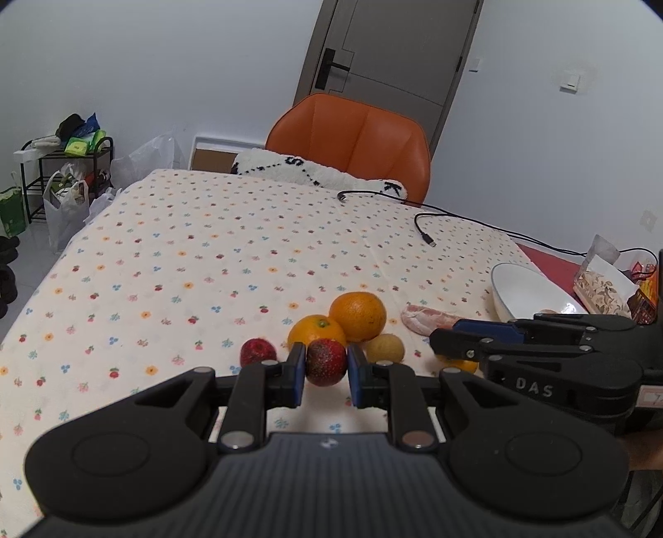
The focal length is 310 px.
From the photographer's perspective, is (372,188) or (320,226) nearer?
(320,226)

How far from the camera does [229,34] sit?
1.15 meters

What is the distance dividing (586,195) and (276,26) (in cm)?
159.3

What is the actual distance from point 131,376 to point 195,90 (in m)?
1.66

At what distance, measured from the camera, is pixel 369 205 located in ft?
1.67

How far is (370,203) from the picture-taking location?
520 mm

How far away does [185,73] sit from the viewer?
4.027 feet

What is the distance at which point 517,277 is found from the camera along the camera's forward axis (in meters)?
0.36

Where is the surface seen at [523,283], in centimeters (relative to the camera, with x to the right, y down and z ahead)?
(26.9, 0.9, 36.6)

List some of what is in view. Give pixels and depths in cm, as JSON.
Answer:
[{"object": "flowered table", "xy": [199, 257], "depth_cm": 27.2}, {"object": "dark red fruit", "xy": [326, 362], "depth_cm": 14.0}]

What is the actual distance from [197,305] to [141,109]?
1685mm

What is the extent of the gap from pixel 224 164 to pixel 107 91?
88.2 cm

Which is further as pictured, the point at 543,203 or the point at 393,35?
the point at 393,35

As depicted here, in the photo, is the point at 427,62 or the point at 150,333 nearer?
the point at 150,333

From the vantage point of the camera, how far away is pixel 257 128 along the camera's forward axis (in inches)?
59.29

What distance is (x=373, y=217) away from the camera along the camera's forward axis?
0.46m

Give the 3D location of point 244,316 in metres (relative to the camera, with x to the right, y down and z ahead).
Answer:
(-0.064, 0.030, 0.229)

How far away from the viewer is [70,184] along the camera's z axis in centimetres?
108.4
